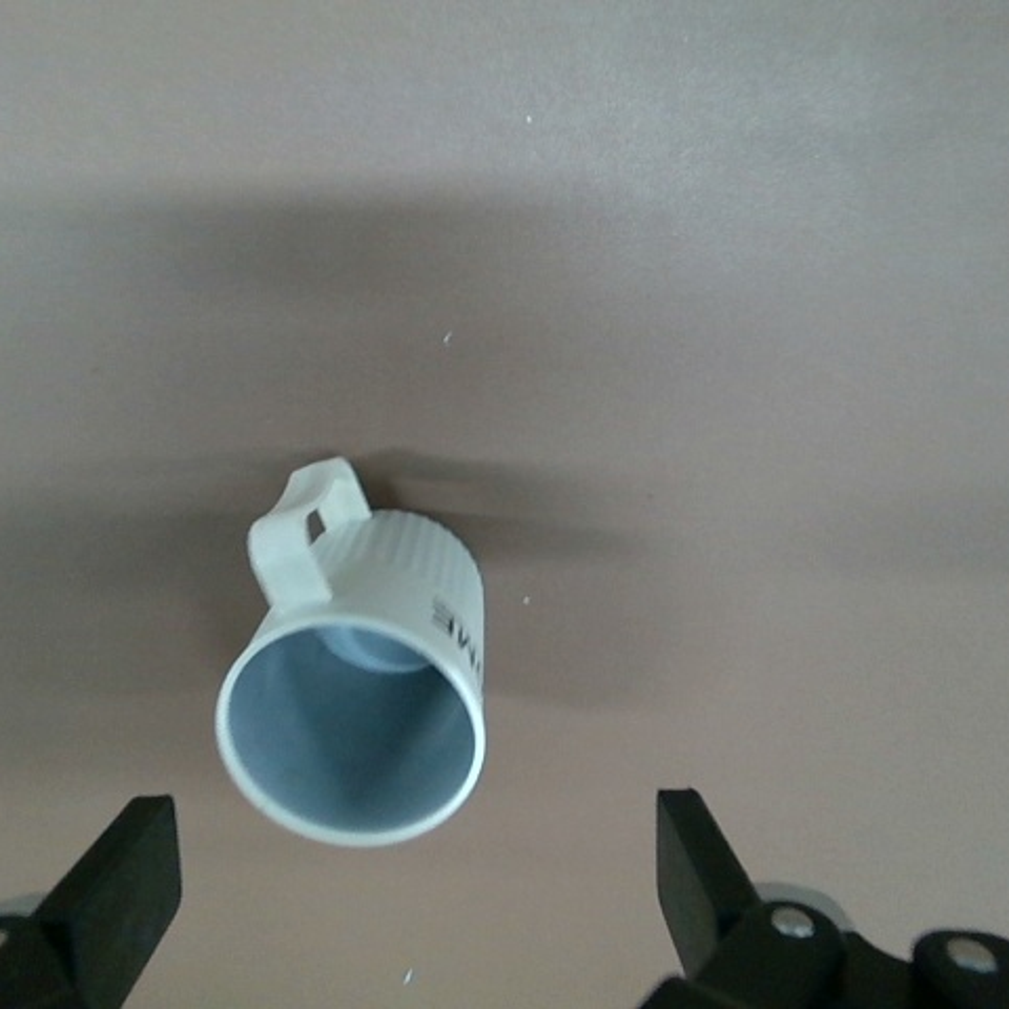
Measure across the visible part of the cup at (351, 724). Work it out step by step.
True size ≈ 12.0 cm
Endpoints: (329, 841), (391, 512)
Size in pixels = √((391 - 329)² + (841 - 512)²) = 335 px
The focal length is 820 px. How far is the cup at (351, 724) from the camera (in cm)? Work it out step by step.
Distance from the camera = focal length · true size / size in pixels = 820 · 12.0 / 335 = 29.4 cm
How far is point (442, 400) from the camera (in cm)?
30.9
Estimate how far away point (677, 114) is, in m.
0.271
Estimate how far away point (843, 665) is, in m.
0.341
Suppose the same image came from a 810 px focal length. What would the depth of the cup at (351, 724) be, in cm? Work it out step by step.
Distance from the camera = focal length · true size / size in pixels = 810 · 12.0 / 335 = 29.0 cm
